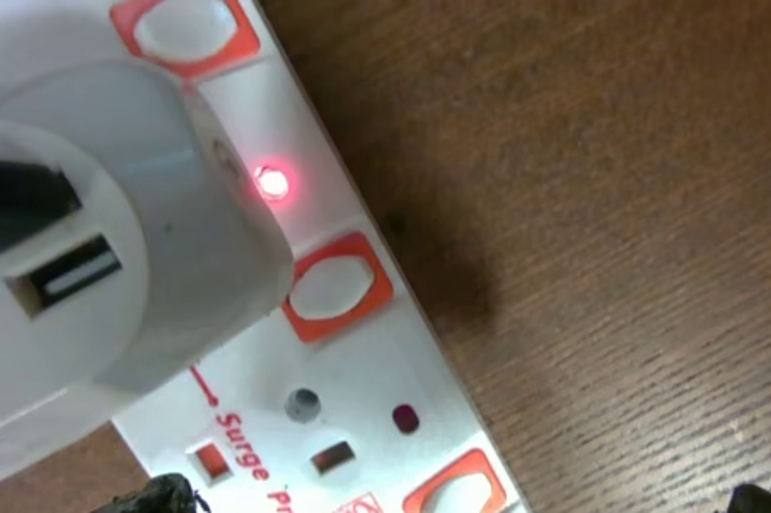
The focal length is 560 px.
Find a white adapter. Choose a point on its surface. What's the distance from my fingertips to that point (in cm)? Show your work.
Where the fingertips would meet: pixel (462, 508), depth ≈ 9.5 cm
White adapter: pixel (69, 317), depth ≈ 7.5 cm
Ahead = object depth − fingertip depth = 7.5 − 9.5 = -2.0 cm
Right of the fingertips ≈ -5.4 cm
Down from the fingertips ≈ -3.3 cm
Total distance = √(ahead² + right² + down²) = √((-2.0)² + (-5.4)² + (-3.3)²) = 6.6 cm
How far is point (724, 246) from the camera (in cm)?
14.4
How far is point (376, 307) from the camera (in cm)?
11.4
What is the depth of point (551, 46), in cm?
13.2
